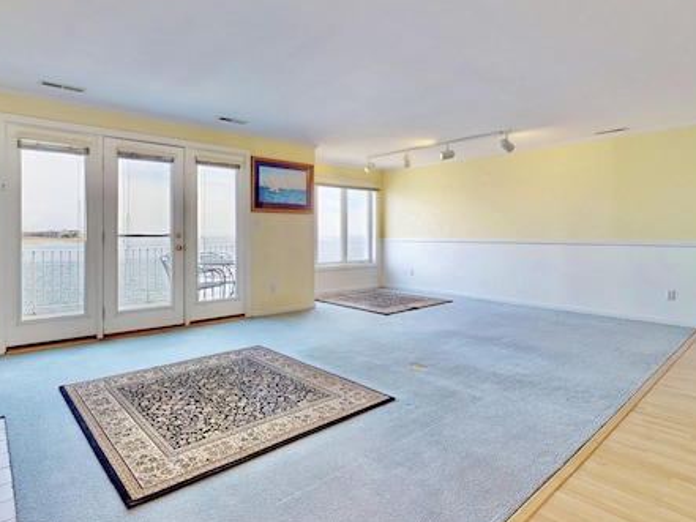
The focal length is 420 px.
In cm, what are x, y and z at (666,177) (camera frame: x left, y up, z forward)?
(-370, 97, 504)

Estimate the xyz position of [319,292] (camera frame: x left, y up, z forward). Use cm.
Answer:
(50, -55, 726)

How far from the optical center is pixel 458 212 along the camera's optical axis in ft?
23.6

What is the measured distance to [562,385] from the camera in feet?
9.82

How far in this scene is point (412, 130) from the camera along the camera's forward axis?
5.10m

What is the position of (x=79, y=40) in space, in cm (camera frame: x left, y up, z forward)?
(172, 141, 271)

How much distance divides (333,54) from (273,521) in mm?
2750

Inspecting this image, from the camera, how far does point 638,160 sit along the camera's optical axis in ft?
17.2

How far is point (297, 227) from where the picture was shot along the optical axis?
5.84 m

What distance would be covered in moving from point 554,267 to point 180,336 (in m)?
5.00

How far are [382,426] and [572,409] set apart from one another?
1.19m

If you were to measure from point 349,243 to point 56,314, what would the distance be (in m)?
4.90

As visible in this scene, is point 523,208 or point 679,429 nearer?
point 679,429

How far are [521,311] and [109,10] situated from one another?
5504 mm

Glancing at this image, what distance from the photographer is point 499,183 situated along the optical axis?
6622 millimetres

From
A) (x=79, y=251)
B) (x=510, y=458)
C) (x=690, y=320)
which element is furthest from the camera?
(x=690, y=320)

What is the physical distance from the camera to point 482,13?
2.40 meters

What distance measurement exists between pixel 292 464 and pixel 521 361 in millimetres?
2344

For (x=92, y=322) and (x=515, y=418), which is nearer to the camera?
(x=515, y=418)

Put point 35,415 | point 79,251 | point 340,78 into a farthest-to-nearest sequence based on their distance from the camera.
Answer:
point 79,251 > point 340,78 > point 35,415

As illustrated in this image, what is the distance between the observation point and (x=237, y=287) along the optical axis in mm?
5270

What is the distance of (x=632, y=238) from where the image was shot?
5.35 m

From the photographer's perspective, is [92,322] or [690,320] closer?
[92,322]
